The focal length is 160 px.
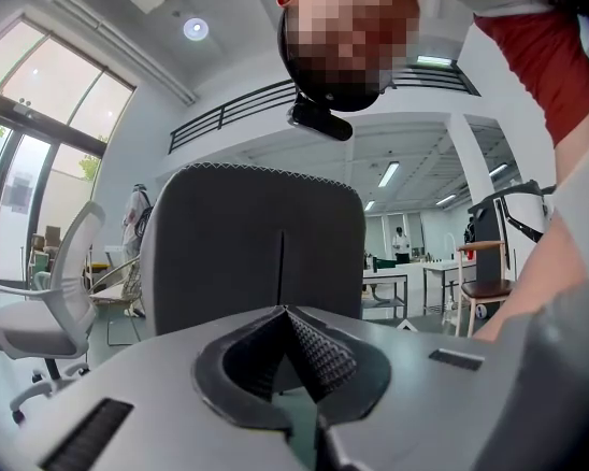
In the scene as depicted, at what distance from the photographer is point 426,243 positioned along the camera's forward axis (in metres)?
5.686

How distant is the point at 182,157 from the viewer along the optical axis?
2620mm

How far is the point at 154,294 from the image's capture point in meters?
0.169

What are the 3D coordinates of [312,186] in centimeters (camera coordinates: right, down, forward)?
(2.7, -7.2, 23.0)

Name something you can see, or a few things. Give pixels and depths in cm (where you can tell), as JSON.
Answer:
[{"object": "dark padded backrest", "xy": [252, 239], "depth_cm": 20.5}, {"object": "white chair", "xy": [36, 313]}]

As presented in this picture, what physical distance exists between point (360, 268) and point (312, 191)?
16.1cm

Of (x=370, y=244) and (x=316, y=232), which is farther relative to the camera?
(x=370, y=244)

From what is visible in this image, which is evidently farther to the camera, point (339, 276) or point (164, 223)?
point (339, 276)

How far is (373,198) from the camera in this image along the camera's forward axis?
588.3cm

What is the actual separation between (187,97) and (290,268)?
5604mm

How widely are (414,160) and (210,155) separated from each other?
14.905 feet

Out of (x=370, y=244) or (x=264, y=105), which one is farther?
(x=370, y=244)

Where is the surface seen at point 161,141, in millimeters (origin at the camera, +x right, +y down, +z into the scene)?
(-3230, -2279, 2840)

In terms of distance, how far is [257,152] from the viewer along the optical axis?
2941 mm

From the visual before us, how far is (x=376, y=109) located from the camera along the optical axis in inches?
67.94

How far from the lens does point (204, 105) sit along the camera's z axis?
2.960 metres

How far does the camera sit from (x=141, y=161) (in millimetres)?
2456

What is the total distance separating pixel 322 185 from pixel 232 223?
14.2 centimetres
